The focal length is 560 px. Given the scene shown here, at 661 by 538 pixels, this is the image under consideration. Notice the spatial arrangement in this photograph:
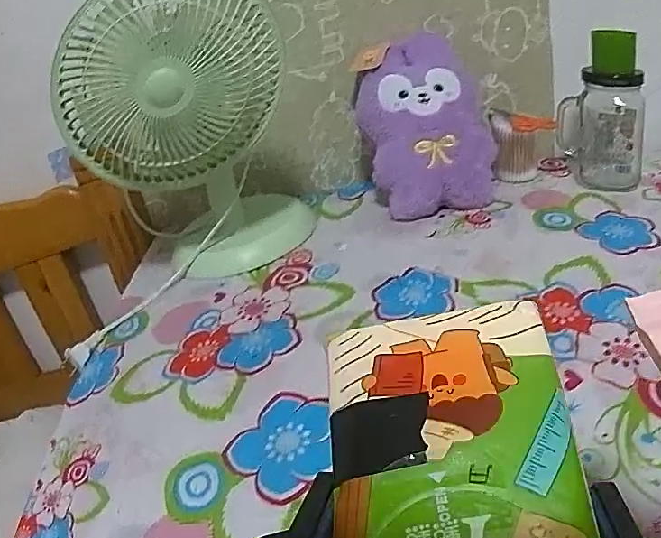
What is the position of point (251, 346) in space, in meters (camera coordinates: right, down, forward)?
(-0.067, 0.062, 0.456)

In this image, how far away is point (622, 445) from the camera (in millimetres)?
280

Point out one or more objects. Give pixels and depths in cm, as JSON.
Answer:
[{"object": "flowered table", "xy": [240, 347], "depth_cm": 45.7}]

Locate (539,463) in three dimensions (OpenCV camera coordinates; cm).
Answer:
(3.9, 3.7, 9.4)

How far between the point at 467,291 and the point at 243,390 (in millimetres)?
199

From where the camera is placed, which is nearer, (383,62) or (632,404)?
(632,404)

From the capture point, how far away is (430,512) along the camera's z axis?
3.67 inches

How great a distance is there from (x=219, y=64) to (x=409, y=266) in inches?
9.96

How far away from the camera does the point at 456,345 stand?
4.68 inches

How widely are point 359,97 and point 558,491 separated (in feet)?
1.914

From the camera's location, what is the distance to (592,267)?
0.448 meters

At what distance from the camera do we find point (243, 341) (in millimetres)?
464

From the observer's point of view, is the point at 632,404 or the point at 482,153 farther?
the point at 482,153

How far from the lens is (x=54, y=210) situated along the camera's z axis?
2.256ft

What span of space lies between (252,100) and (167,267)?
0.771 ft

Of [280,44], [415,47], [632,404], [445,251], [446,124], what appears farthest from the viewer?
[415,47]

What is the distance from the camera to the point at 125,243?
0.711m

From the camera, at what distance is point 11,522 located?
17.27 inches
